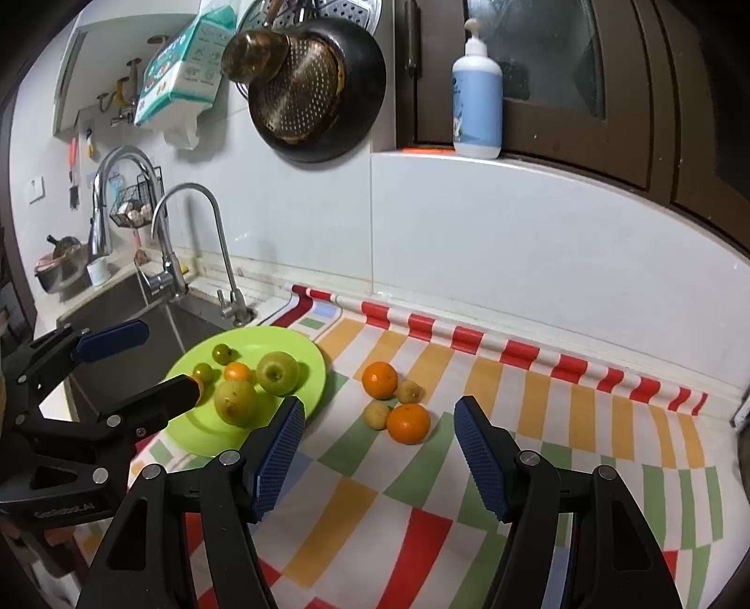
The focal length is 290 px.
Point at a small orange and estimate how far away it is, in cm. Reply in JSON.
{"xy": [378, 377], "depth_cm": 30.4}
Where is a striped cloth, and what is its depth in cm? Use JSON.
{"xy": [373, 521], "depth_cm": 20.0}
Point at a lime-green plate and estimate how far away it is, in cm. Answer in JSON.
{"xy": [199, 432], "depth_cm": 25.2}
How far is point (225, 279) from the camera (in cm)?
58.5
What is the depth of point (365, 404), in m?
0.312
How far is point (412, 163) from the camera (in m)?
0.310
